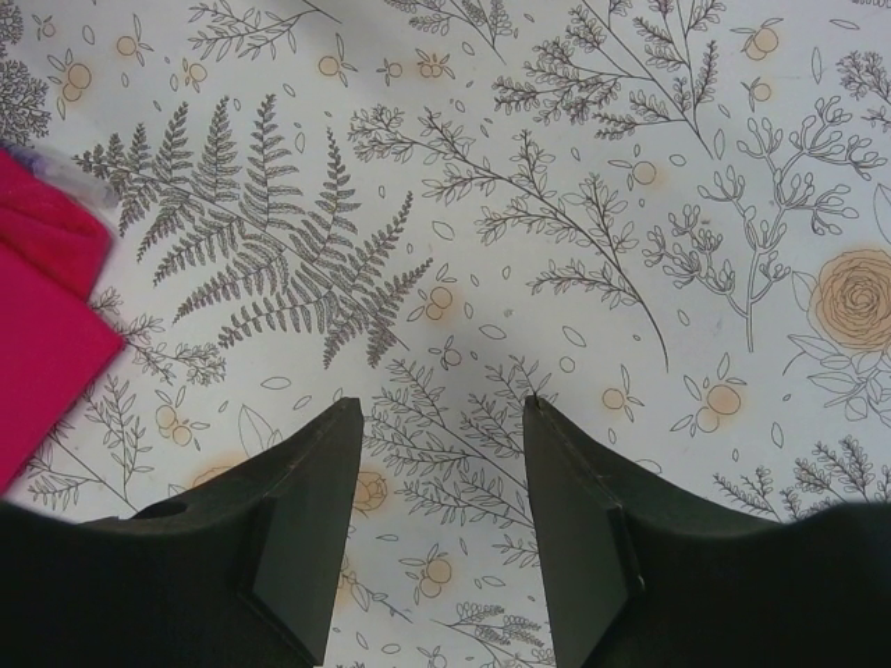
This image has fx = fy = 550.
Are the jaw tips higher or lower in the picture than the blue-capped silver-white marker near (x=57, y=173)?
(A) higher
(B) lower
B
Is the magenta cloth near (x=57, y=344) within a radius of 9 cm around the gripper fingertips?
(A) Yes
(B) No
B
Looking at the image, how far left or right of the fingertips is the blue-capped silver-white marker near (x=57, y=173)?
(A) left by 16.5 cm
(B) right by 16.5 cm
A
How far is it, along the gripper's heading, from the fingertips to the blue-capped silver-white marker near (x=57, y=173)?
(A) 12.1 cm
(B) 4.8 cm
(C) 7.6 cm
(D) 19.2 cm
A
